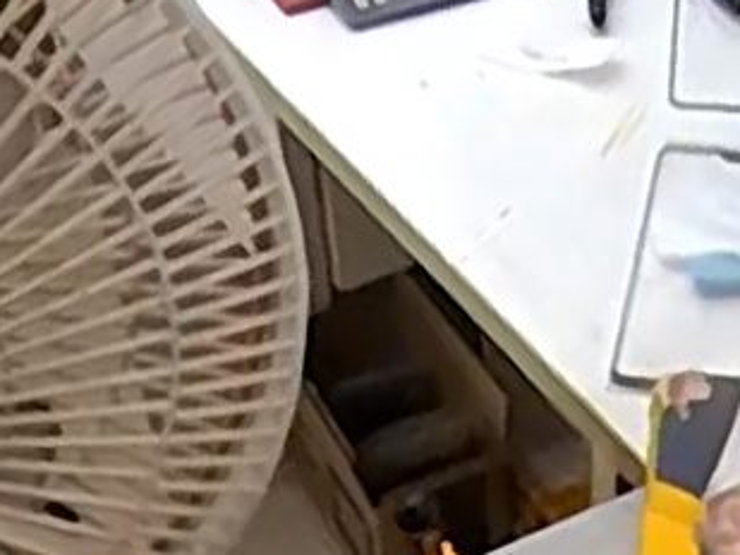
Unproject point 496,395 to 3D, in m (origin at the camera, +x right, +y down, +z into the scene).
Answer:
(0.110, 0.103, 1.336)

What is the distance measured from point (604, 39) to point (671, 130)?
0.071 metres

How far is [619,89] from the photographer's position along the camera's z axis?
68.7cm

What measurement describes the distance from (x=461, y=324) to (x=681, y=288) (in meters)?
0.803

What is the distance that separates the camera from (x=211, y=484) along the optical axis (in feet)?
1.713

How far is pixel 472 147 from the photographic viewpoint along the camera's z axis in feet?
2.178

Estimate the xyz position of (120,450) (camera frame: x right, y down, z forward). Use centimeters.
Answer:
(-7.8, 5.5, 49.2)

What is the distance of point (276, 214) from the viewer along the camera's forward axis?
1.601ft

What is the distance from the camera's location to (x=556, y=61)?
705 mm

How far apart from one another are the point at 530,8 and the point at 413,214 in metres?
0.162

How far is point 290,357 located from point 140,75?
10.4 cm

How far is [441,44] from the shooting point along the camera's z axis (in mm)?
734

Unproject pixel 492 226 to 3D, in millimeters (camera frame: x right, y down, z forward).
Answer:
(49, -20, 615)

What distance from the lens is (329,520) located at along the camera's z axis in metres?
1.466

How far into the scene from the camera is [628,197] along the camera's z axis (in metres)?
0.623

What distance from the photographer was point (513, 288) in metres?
0.576
